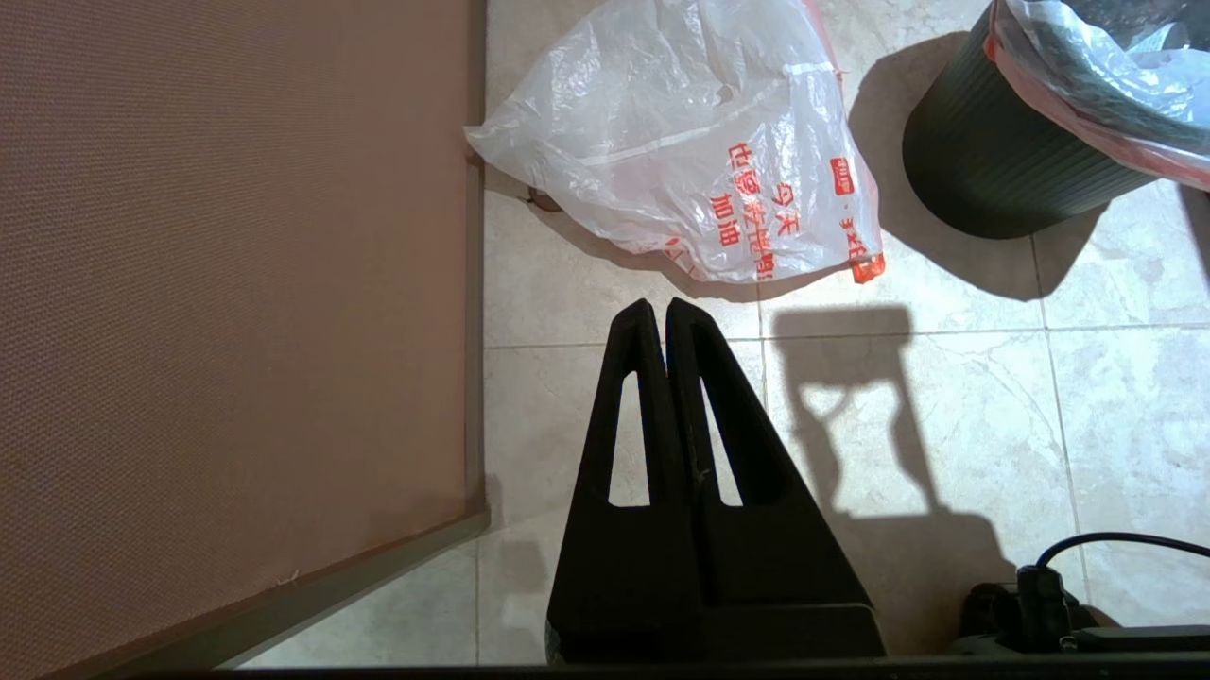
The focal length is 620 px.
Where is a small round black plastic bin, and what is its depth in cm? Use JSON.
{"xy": [1006, 176], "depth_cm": 56.2}
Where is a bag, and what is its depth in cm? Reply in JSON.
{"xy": [669, 124], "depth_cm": 65.0}
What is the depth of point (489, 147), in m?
0.623
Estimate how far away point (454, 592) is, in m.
0.634
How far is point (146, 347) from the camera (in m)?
0.254
